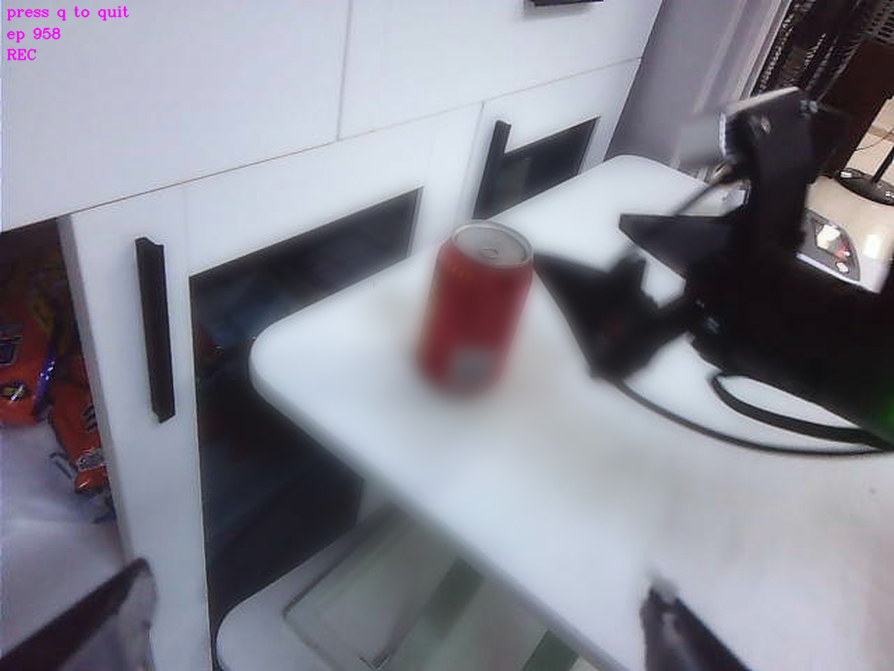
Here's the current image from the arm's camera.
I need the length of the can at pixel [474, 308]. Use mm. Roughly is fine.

around 121 millimeters

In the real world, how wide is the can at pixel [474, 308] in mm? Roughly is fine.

around 63 millimeters

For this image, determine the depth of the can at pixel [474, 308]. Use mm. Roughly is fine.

around 401 millimeters

